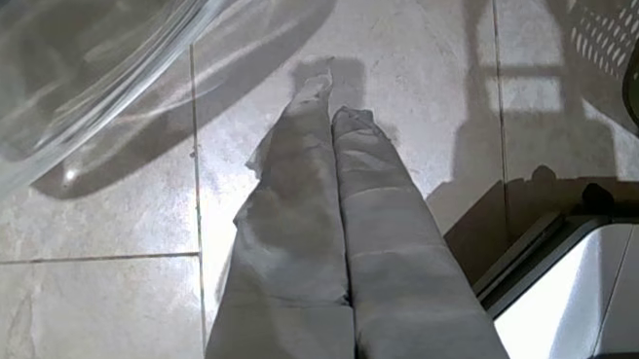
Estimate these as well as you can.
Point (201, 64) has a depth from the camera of 0.66 meters.
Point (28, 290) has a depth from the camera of 0.64 meters.
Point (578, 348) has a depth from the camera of 0.44 meters.
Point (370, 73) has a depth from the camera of 0.68 meters.
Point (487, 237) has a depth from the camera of 0.69 meters.
